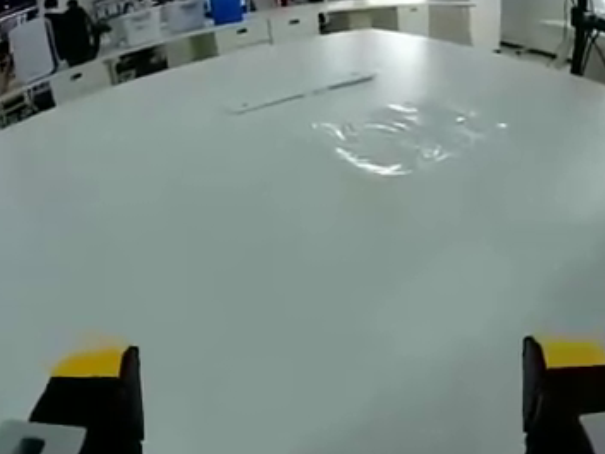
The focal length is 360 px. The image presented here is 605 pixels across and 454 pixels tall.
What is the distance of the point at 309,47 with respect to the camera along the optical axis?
108.1 centimetres

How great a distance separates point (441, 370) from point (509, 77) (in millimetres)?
708

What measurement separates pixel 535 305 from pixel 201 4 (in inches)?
108.83

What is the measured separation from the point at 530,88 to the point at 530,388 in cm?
70.9

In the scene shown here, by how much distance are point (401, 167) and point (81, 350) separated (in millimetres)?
354

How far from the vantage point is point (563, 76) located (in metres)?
0.655

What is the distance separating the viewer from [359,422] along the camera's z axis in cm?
17.2

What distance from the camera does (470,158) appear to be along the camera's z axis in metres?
0.379

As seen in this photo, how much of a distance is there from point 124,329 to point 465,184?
334 millimetres

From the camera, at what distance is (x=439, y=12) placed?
11.012 ft

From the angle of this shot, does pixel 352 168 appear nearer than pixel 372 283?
No

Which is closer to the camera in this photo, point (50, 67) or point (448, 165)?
point (448, 165)

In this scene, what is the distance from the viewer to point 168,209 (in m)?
0.366

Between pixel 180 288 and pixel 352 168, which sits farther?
pixel 352 168

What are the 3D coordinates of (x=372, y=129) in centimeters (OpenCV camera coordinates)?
(9.6, -13.3, 47.7)

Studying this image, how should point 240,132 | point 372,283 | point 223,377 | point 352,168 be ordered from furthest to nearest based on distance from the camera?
1. point 240,132
2. point 352,168
3. point 372,283
4. point 223,377

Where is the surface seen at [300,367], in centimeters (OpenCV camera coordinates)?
(-0.2, 8.4, 20.5)

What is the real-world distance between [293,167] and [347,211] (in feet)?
0.365

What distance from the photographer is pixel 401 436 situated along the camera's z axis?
0.160m

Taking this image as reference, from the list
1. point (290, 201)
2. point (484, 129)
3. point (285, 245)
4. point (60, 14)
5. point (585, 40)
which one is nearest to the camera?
point (285, 245)

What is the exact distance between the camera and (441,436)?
0.156 metres

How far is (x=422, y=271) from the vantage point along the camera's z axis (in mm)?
255

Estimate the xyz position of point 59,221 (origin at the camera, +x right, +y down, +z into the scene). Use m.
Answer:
(-0.297, 0.003, 0.371)
